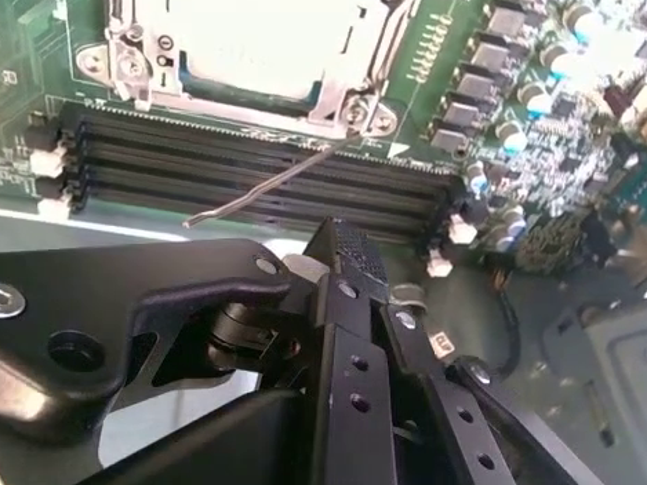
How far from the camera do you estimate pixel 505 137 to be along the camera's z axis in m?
0.187

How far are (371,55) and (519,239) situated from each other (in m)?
0.111

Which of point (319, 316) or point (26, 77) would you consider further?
point (26, 77)

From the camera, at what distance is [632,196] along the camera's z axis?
8.36 inches

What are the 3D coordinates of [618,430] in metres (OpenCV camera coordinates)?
(0.099, 0.063, 0.179)

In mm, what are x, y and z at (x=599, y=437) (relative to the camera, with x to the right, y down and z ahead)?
(96, 68, 184)

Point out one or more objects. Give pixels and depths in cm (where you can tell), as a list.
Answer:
- thin silvery wire lever (262, 186)
- silvery metal cpu cover (244, 97): 17.3 cm

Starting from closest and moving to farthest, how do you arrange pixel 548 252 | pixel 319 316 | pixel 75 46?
pixel 319 316 < pixel 75 46 < pixel 548 252

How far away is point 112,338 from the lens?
7.3 centimetres

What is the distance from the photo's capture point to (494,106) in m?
0.186

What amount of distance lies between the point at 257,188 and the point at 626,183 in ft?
0.467

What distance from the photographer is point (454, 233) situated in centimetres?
20.6

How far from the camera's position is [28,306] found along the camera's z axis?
0.231 ft

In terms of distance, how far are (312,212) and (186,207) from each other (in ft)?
0.159

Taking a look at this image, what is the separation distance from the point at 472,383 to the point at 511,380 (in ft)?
0.364

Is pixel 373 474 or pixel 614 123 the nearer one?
pixel 373 474

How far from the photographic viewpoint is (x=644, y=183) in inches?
8.14

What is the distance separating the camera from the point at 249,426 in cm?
7.7
